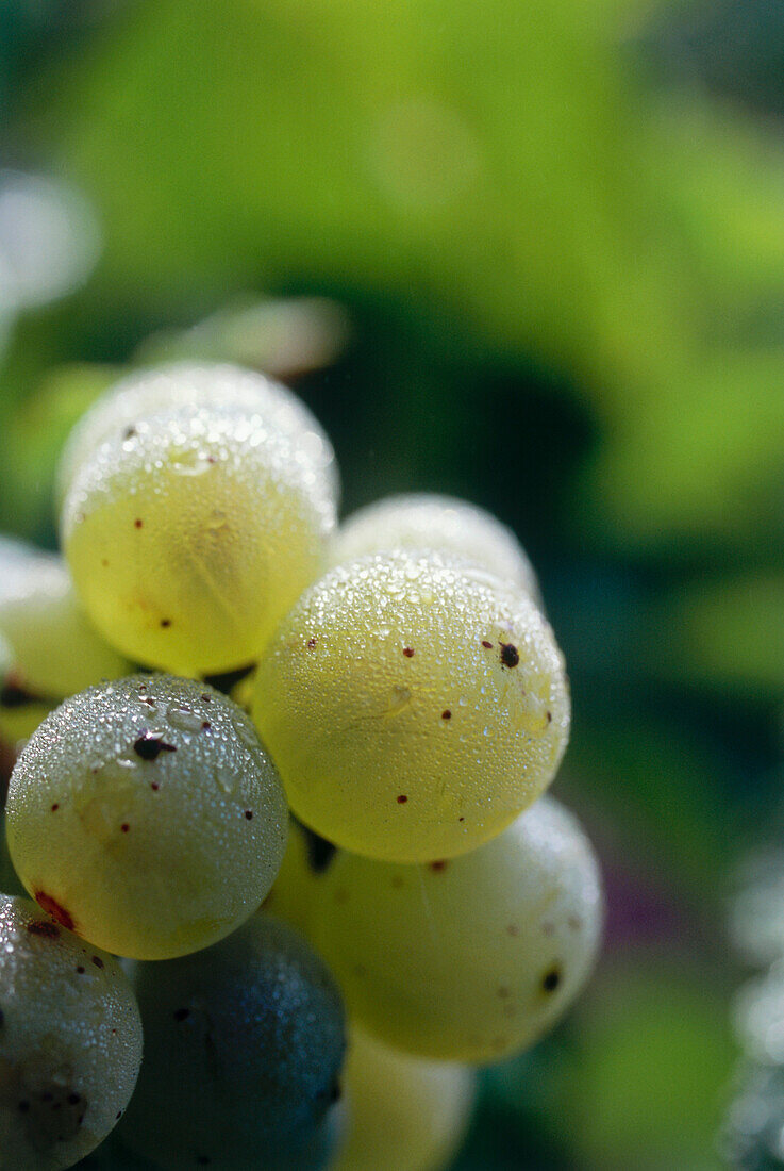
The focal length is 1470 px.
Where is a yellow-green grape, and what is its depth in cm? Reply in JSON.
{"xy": [412, 705], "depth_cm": 6.7}
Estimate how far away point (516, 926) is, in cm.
7.7
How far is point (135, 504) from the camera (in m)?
0.072
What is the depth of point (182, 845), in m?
0.065
